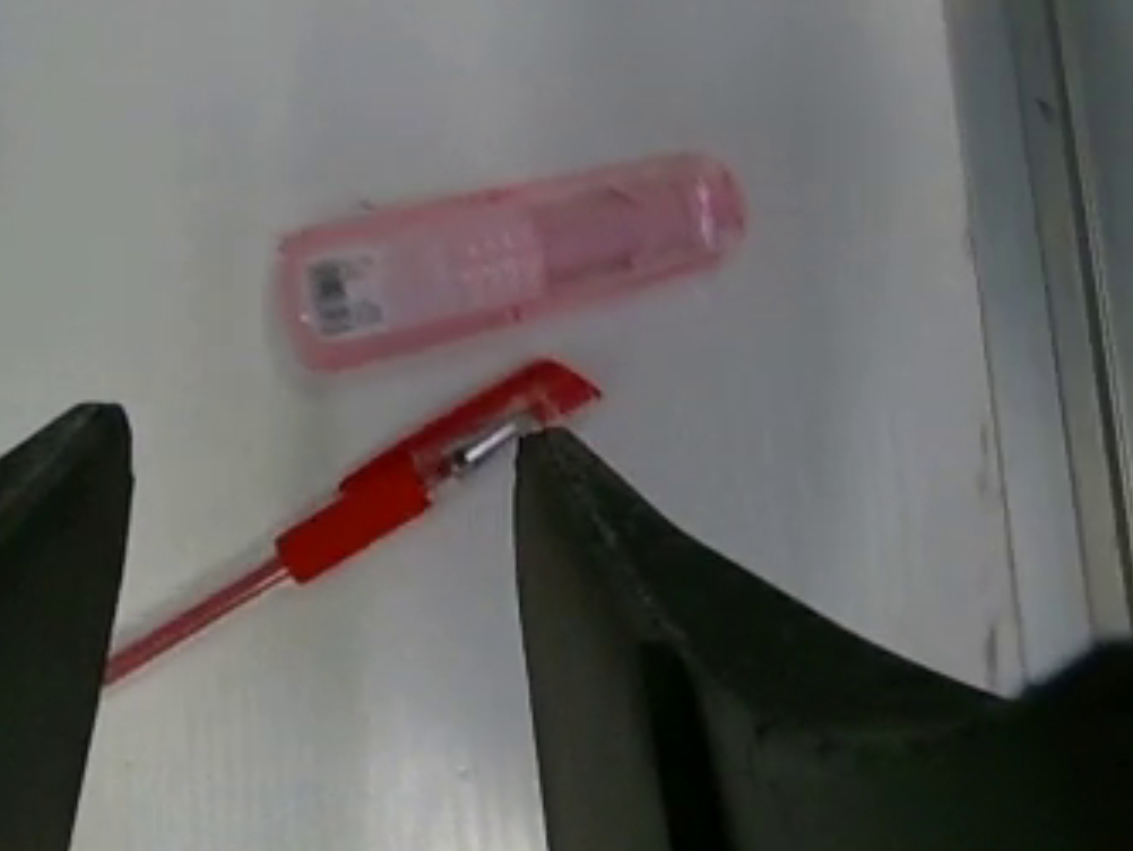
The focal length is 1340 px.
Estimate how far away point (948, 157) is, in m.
0.239
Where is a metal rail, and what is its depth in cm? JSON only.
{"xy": [1056, 127], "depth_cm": 23.7}
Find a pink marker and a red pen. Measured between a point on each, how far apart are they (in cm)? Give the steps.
Pink marker: pixel (513, 259), depth ≈ 24.4 cm
Red pen: pixel (378, 506), depth ≈ 24.4 cm
Difference across the image ≈ 5.2 cm
Depth difference = 24.4 - 24.4 = 0.0 cm
Distance = √(difference across the image² + depth difference²) = √(5.2² + 0.0²) = 5.2 cm
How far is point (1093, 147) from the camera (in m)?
0.235
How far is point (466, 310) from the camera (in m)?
0.245
